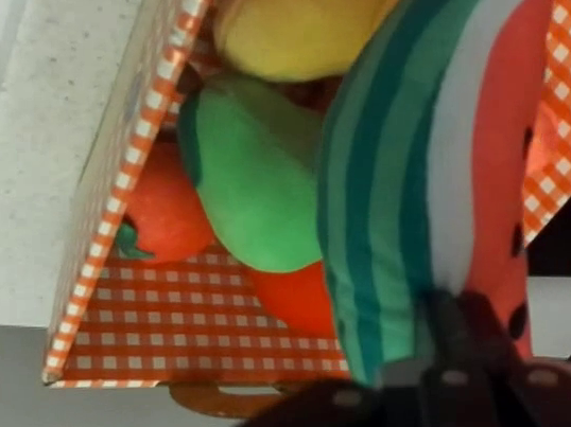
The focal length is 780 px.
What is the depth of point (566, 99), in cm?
31.1
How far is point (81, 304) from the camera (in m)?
0.278
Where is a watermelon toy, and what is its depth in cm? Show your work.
Position in the image: (428, 134)
Endpoints: (320, 155), (523, 171)
Apparent size = √((523 - 320)² + (171 - 155)²) = 204 px
Actual size ≈ 4.5 cm
Distance = focal length × actual size / apparent size = 780 × 4.5 / 204 = 17.2 cm
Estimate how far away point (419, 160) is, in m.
0.159
